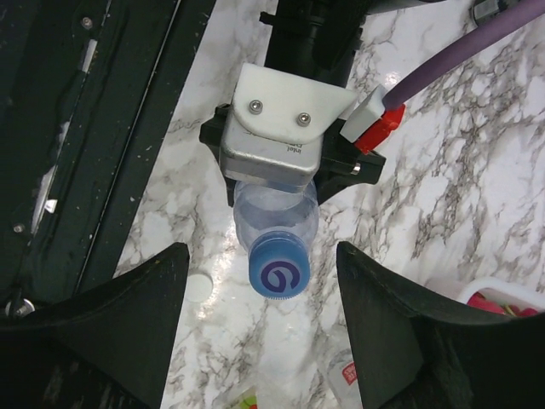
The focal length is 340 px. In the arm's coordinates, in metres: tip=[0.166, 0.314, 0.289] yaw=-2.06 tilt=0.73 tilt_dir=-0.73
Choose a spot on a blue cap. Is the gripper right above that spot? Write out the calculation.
Blue cap: at (277, 274)
Going straight down, the gripper lands at: (248, 228)
Error right in the picture ≈ 0.010 m
Error up in the picture ≈ -0.017 m
Picture right, in the arm's axes = (cos(yaw), sin(yaw)) = (cos(-2.06), sin(-2.06)) = (-0.470, -0.883)
Picture up, in the arm's axes = (-sin(yaw), cos(yaw)) = (0.883, -0.470)
Move = error right * picture right + error up * picture up = 0.010 * (-0.470, -0.883) + (-0.017) * (0.883, -0.470) = (-0.020, -0.001) m
New position = tip + move = (0.166, 0.314) + (-0.020, -0.001) = (0.146, 0.313) m
Distance to move = sqrt((-0.020)^2 + (-0.001)^2) = 0.02002 m
Lined up (within 0.02 m)? 0.02002 >= 0.02, so no
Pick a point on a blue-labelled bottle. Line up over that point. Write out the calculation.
Blue-labelled bottle: at (274, 217)
Going straight down, the gripper lands at: (248, 228)
Error right in the picture ≈ 0.015 m
Error up in the picture ≈ 0.006 m
Picture right, in the arm's axes = (cos(yaw), sin(yaw)) = (cos(-2.06), sin(-2.06)) = (-0.470, -0.883)
Picture up, in the arm's axes = (-sin(yaw), cos(yaw)) = (0.883, -0.470)
Move = error right * picture right + error up * picture up = 0.015 * (-0.470, -0.883) + 0.006 * (0.883, -0.470) = (-0.002, -0.016) m
New position = tip + move = (0.166, 0.314) + (-0.002, -0.016) = (0.164, 0.298) m
Distance to move = sqrt((-0.002)^2 + (-0.016)^2) = 0.016 m
Lined up before moving (within 0.02 m)? 0.016 < 0.02, so yes
